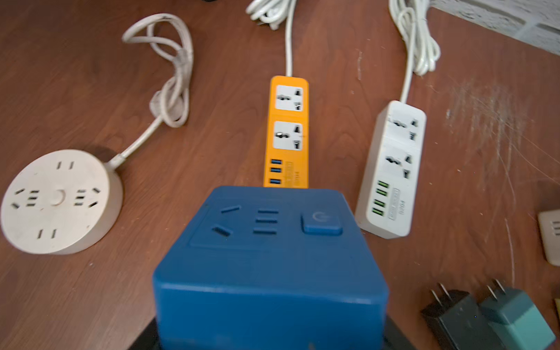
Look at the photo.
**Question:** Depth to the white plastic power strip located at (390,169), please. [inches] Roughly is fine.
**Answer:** 11 inches or so.

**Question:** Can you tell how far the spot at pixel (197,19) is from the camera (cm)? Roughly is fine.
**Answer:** I'd say 35 centimetres.

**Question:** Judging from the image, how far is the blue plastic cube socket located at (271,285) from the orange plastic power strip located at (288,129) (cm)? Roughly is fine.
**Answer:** I get 23 centimetres.

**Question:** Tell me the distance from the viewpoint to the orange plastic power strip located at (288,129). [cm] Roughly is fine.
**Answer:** It's roughly 28 centimetres from the lens.

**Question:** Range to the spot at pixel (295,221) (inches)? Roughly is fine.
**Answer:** It's 3 inches away.

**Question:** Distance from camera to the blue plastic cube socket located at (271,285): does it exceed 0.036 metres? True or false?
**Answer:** true

